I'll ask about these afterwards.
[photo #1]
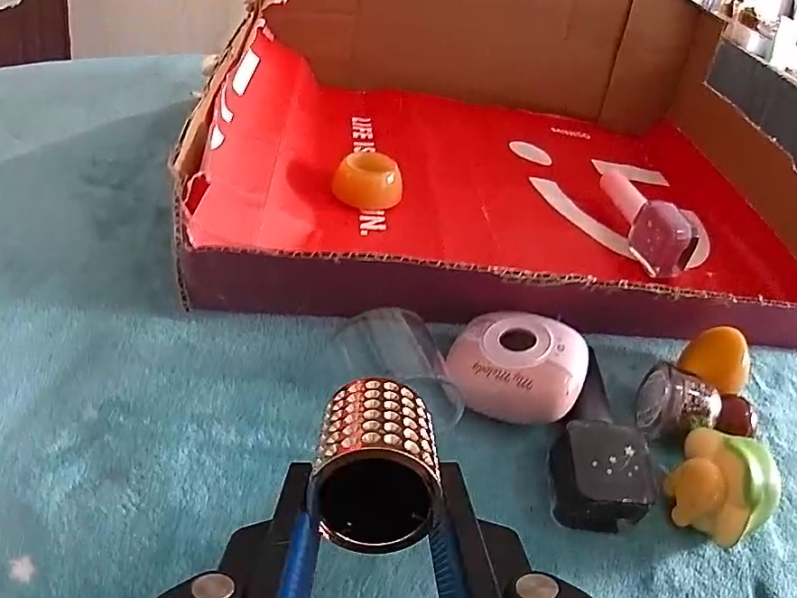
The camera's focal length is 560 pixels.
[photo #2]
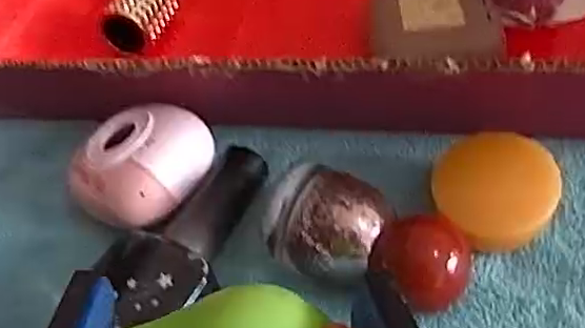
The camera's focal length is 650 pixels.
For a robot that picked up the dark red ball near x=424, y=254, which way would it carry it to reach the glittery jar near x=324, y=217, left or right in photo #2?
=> left
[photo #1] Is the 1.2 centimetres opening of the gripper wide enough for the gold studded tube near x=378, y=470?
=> no
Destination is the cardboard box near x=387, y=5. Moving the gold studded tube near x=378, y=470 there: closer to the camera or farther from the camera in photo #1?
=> farther
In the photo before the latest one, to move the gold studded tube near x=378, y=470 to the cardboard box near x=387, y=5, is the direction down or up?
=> up
